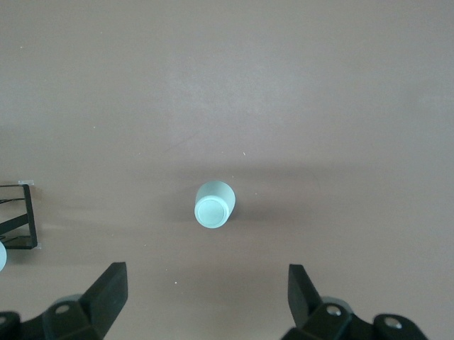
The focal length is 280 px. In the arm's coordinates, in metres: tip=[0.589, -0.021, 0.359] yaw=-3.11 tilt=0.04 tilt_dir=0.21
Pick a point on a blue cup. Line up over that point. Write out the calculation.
Blue cup: at (215, 197)
Going straight down, the gripper lands at: (229, 178)
Error right in the picture ≈ -0.020 m
Error up in the picture ≈ -0.017 m
Picture right, in the arm's axes = (cos(yaw), sin(yaw)) = (cos(-3.11), sin(-3.11)) = (-1.000, -0.032)
Picture up, in the arm's axes = (-sin(yaw), cos(yaw)) = (0.032, -1.000)
Move = error right * picture right + error up * picture up = -0.020 * (-1.000, -0.032) + (-0.017) * (0.032, -1.000) = (0.019, 0.018) m
Target = tip + move = (0.589, -0.021) + (0.019, 0.018) = (0.608, -0.003) m
Length of the move = sqrt(0.019^2 + 0.018^2) = 0.026 m
Lined up before moving (within 0.02 m)? 0.026 >= 0.02, so no
